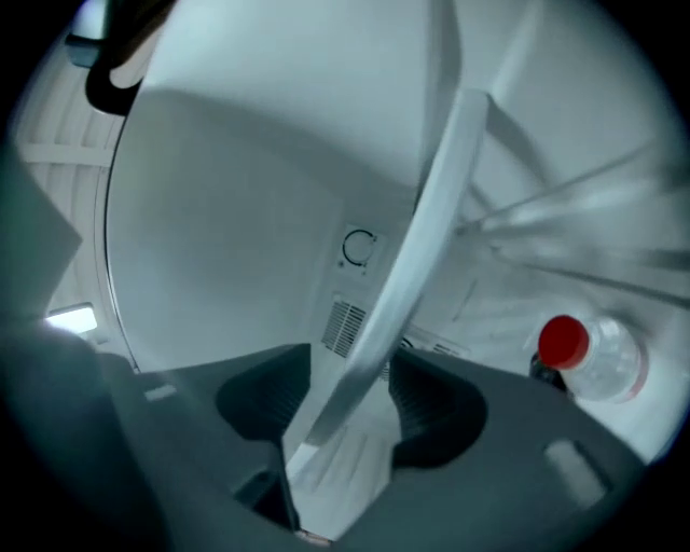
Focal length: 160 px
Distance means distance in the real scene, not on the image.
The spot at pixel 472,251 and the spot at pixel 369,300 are 133 mm apart.
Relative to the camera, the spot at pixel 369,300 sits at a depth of 200 mm.
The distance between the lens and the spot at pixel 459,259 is 158 mm.
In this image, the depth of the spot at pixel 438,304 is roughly 172 mm.
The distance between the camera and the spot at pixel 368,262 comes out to 193 mm.
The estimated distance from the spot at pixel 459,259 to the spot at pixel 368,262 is 105 mm.
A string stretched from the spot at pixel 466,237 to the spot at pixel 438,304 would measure 81 mm.
